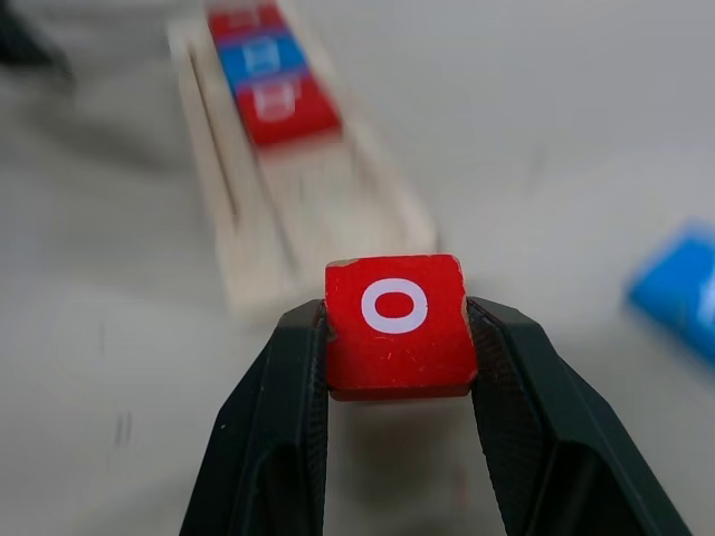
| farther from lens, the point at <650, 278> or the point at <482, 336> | point at <650, 278> |
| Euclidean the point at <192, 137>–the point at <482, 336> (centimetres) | 12.6 |
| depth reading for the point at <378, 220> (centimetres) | 13.6 |
